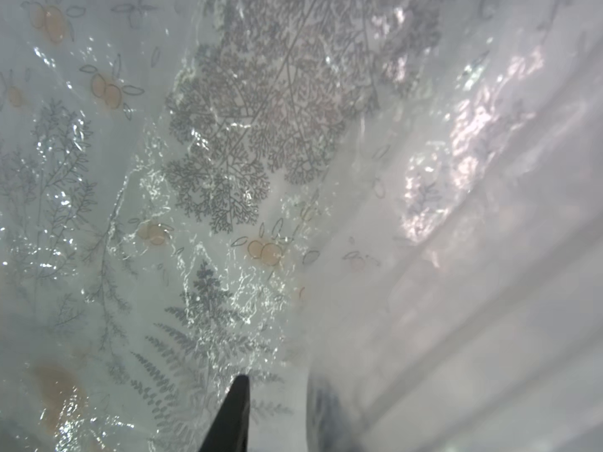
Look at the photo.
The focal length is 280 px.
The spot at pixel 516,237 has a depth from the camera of 0.105 m.
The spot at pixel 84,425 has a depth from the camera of 0.188 m.
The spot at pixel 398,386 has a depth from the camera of 0.129 m.
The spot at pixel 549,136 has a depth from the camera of 0.095 m.
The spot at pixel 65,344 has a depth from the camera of 0.167 m.
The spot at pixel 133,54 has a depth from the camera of 0.108 m.
